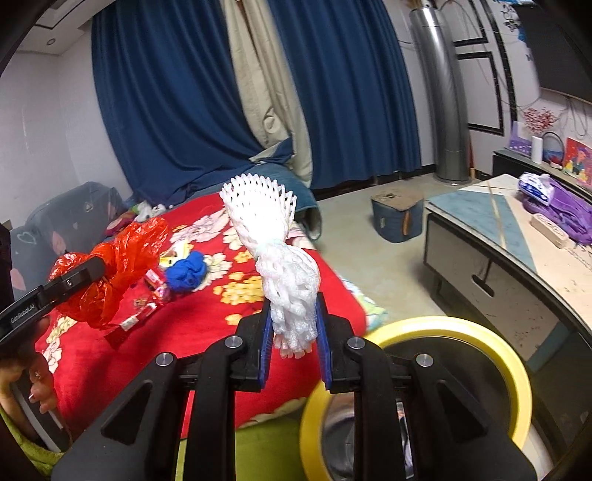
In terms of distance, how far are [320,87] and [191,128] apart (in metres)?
1.082

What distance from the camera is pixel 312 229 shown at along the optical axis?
3.772ft

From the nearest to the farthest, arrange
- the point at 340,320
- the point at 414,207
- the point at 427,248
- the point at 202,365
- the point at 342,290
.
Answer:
the point at 202,365, the point at 340,320, the point at 342,290, the point at 427,248, the point at 414,207

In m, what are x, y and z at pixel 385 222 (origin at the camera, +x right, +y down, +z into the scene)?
(0.528, -0.117, 1.241)

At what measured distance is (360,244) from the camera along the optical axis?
4.360ft

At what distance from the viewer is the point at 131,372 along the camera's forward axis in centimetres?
18.8

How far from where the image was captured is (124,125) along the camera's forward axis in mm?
1224

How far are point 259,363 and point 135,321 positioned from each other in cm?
28.2

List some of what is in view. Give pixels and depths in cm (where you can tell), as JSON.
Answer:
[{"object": "white foam fruit net", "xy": [281, 269]}, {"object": "yellow-rimmed bin", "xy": [454, 333], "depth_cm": 22.3}]

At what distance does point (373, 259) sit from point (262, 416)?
1.091m

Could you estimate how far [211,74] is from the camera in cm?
130.1

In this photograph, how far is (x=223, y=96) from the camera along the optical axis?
1413 mm

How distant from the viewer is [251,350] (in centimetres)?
7.6

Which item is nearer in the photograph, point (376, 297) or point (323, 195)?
point (376, 297)

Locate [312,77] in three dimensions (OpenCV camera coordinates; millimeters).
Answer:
(144, -1317, 1452)

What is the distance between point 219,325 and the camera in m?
0.238

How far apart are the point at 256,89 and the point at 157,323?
1.668 meters

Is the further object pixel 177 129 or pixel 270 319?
pixel 177 129
